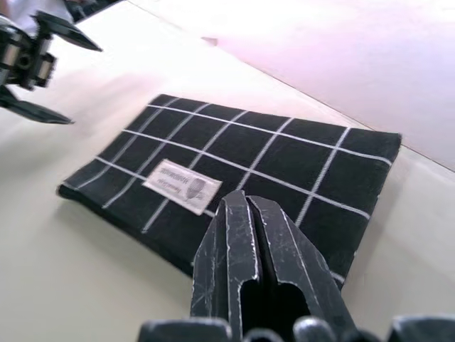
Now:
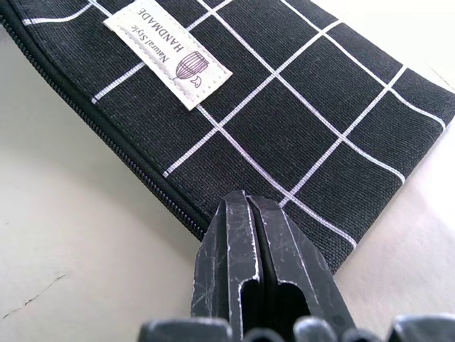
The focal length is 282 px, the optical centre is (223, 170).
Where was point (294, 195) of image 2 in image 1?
hidden
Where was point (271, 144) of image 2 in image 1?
hidden
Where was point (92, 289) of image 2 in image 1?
out of view
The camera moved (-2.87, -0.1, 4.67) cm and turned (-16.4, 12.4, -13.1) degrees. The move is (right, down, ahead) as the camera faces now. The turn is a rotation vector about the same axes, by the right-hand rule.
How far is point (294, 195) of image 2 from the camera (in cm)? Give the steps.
In image 1: hidden, so can't triangulate
Depth by eye ≈ 10.6 cm
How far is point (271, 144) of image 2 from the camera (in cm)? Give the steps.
In image 1: hidden, so can't triangulate
Depth by eye ≈ 11.2 cm
